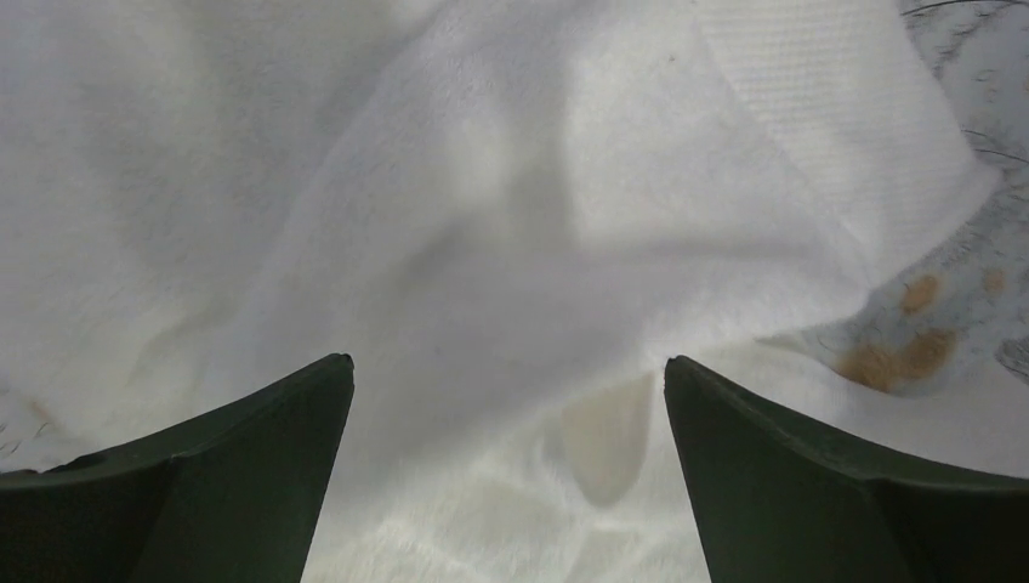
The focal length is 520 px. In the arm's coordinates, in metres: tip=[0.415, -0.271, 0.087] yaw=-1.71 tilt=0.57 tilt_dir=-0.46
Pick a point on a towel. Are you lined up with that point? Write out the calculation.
Towel: at (505, 194)
Spot straight below the gripper: (473, 282)
Offset right in the image: about 0.014 m
Offset up in the image: about 0.036 m
Image right, in the arm's axes = (cos(yaw), sin(yaw)) = (cos(-1.71), sin(-1.71)) = (-0.139, -0.990)
Image up, in the arm's axes = (-sin(yaw), cos(yaw)) = (0.990, -0.139)
Move = offset right * image right + offset up * image up = 0.014 * (-0.139, -0.990) + 0.036 * (0.990, -0.139) = (0.034, -0.019) m
New position = tip + move = (0.415, -0.271) + (0.034, -0.019) = (0.449, -0.290) m
Length of the move = sqrt(0.034^2 + (-0.019)^2) = 0.039 m
Lined up (within 0.02 m)? 0.039 >= 0.02, so no
